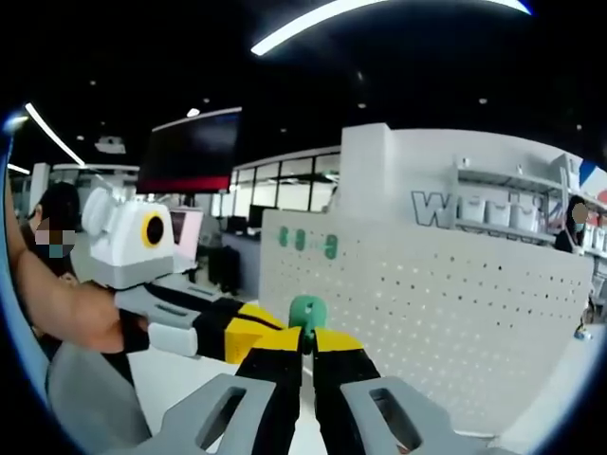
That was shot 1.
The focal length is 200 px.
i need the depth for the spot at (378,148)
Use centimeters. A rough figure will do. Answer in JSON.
{"estimate_cm": 250}
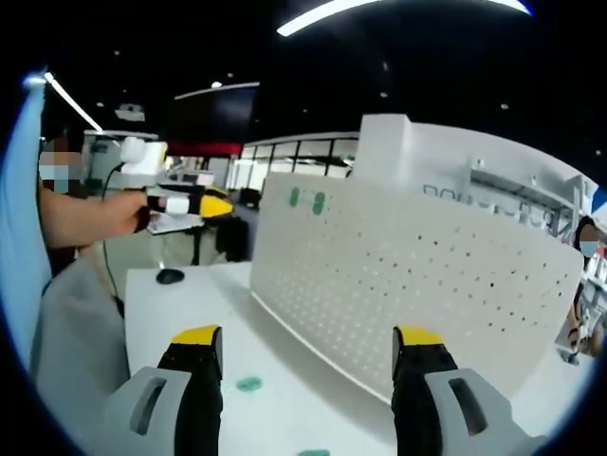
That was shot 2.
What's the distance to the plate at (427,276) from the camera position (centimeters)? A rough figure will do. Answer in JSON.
{"estimate_cm": 25}
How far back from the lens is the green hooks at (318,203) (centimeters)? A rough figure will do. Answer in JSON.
{"estimate_cm": 40}
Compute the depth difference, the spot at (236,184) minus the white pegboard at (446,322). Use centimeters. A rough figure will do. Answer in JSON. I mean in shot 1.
{"estimate_cm": 507}
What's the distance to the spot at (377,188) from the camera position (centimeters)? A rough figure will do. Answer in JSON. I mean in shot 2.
{"estimate_cm": 31}
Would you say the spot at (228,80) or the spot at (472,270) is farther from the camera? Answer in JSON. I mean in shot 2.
{"estimate": "spot at (228,80)"}
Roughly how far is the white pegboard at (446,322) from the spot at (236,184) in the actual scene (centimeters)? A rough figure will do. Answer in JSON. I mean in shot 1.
{"estimate_cm": 574}
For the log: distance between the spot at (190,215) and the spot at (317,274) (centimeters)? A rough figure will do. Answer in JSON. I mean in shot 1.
{"estimate_cm": 70}
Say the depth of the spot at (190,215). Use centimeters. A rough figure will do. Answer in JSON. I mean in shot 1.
{"estimate_cm": 79}
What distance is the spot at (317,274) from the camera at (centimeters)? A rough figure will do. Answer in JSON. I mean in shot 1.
{"estimate_cm": 38}
